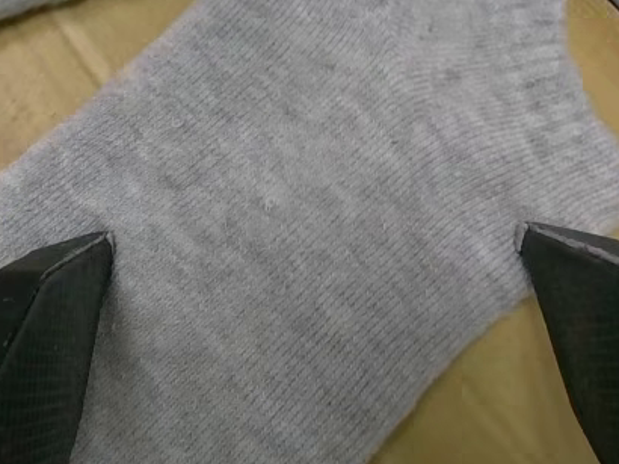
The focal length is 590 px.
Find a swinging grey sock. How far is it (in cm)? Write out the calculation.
Position in the image: (314, 168)
Edge pixels: (79, 114), (378, 445)
Span in pixels = sqrt((378 - 79)^2 + (445 - 114)^2) = 446 px
Actual span: about 7.8 cm
Distance from the camera = focal length * actual span / span in pixels = 590 * 7.8 / 446 = 10.3 cm
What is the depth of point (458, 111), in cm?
11.2
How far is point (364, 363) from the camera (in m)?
0.097
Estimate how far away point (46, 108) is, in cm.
11.6
